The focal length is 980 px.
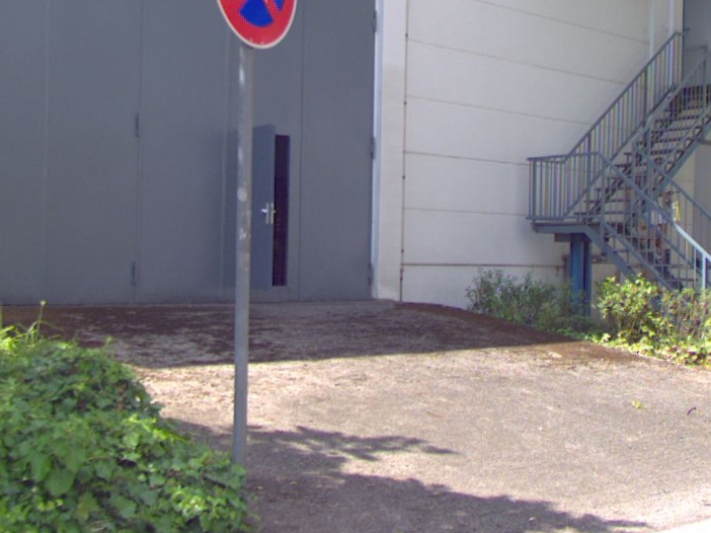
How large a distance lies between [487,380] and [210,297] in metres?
4.60

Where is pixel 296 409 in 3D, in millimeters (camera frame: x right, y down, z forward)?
(-413, 946, 6743)

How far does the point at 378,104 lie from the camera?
13362 mm

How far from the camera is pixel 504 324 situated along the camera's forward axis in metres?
11.3

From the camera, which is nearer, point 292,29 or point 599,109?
point 292,29

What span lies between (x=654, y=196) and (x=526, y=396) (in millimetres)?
7880

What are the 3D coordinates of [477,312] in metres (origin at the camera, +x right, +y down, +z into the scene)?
(1.45, 0.54, 11.91)

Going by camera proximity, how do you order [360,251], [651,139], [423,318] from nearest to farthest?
[423,318], [360,251], [651,139]

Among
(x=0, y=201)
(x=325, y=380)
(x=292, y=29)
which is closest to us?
(x=292, y=29)

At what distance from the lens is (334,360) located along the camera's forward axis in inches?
330

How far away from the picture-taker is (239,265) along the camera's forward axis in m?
12.0

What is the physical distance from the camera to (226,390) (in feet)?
23.3

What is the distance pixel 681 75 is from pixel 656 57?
24.1 inches

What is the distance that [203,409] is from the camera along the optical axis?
6493 millimetres

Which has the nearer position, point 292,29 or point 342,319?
point 292,29

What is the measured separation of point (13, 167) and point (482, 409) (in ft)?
19.0

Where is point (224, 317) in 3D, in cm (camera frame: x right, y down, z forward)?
(-136, 51, 1007)

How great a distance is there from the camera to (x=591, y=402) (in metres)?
7.77

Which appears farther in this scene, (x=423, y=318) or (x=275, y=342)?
(x=423, y=318)

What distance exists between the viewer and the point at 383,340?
31.6ft

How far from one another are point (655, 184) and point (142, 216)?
7623mm

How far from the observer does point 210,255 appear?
11795 millimetres

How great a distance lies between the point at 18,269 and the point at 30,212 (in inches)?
23.9
